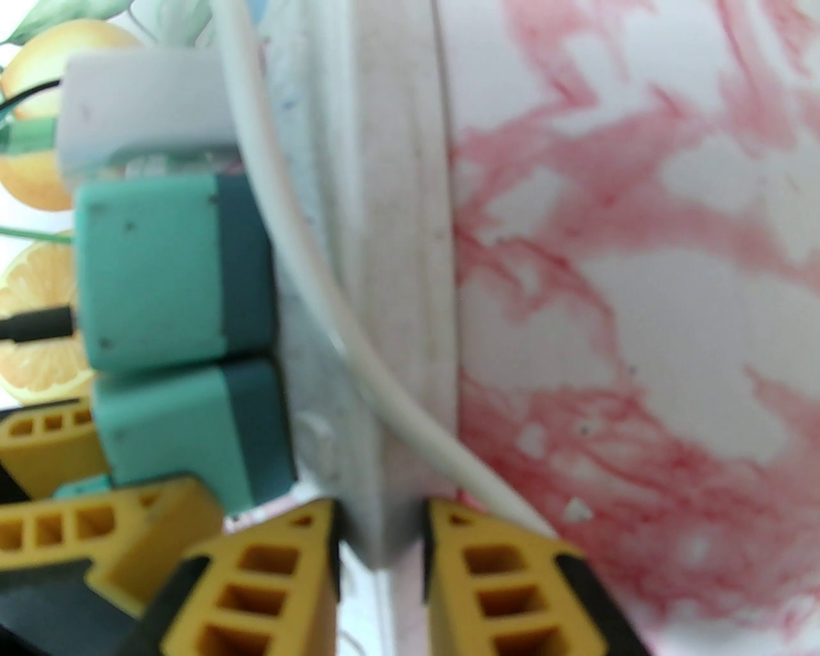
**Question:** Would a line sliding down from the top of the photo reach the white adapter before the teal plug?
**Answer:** yes

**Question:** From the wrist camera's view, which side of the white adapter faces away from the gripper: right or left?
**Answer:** left

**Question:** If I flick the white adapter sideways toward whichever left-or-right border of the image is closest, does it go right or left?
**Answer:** left

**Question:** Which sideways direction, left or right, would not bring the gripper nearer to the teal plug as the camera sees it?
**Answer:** right

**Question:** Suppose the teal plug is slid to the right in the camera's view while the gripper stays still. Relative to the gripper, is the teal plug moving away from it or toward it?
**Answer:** toward it

